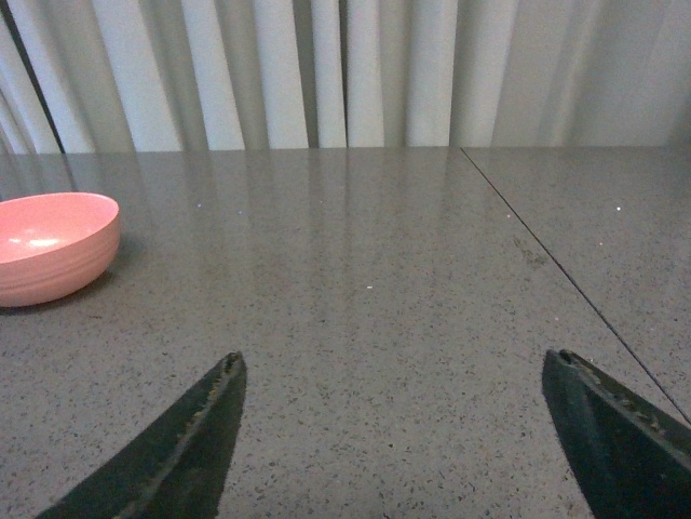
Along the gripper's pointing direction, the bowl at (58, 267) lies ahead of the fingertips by 19.0 cm.
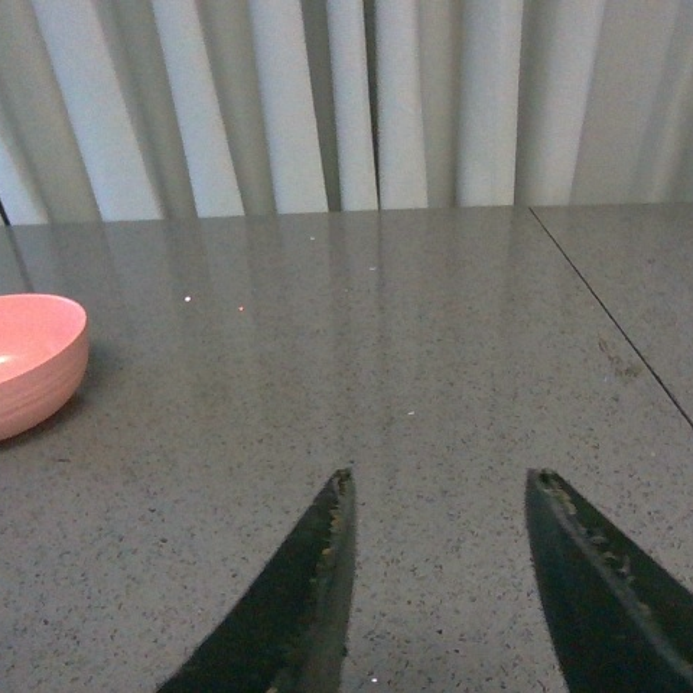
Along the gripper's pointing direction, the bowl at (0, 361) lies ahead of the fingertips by 27.5 cm.
